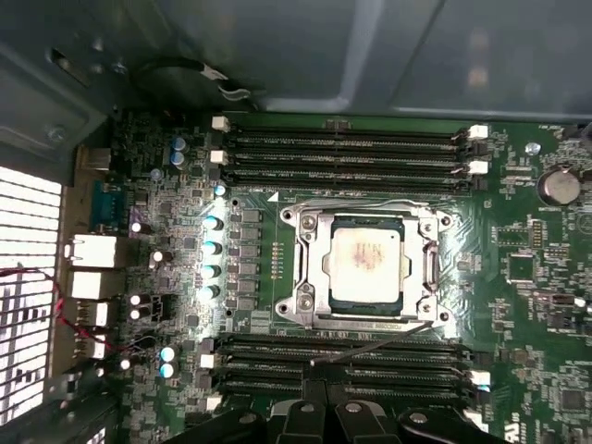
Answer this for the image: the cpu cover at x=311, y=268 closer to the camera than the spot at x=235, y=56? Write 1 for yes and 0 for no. 0
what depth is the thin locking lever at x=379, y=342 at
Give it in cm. 21.1 cm
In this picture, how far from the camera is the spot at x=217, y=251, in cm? 21.7 cm
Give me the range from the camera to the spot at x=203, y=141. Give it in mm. 226 mm
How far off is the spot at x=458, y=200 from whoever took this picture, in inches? 8.6 in
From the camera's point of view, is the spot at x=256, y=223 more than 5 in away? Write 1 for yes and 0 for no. 1
